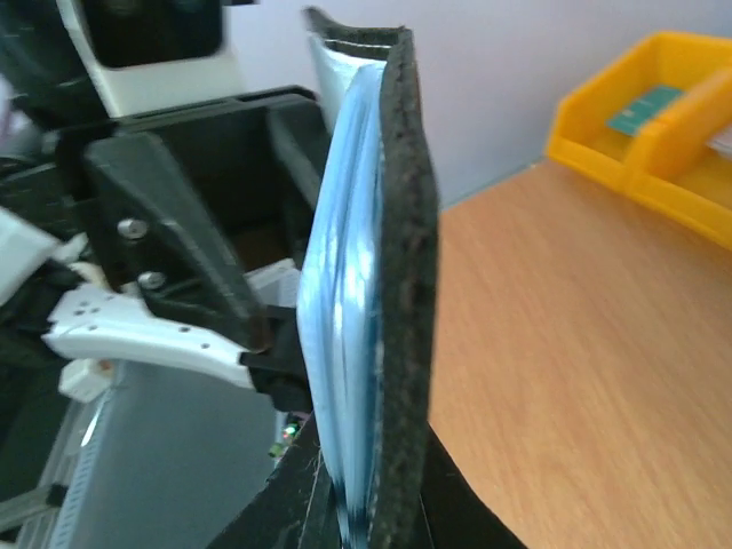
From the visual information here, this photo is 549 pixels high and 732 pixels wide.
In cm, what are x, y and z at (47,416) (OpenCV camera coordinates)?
(-170.5, 78.7, 240.5)

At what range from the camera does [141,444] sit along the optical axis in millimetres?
634

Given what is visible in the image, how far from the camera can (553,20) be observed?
0.545 m

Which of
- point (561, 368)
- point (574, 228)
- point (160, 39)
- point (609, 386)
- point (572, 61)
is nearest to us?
point (160, 39)

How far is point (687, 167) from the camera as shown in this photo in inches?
18.23

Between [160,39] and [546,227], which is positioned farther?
[546,227]

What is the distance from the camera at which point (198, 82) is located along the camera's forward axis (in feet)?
0.511

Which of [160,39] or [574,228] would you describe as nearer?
[160,39]

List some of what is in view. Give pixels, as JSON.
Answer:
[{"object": "bins", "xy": [641, 126]}]

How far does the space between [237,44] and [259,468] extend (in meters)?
0.491

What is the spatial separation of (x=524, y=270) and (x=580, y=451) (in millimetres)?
201

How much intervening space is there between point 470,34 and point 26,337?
0.577 meters

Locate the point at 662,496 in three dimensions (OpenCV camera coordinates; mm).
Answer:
(218, 164, 323)

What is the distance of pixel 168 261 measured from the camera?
0.152 m

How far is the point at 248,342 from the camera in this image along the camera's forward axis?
116 mm

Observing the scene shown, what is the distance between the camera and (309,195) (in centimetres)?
15.5

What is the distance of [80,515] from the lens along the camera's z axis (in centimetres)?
60.8

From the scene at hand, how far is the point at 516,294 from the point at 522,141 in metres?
0.282
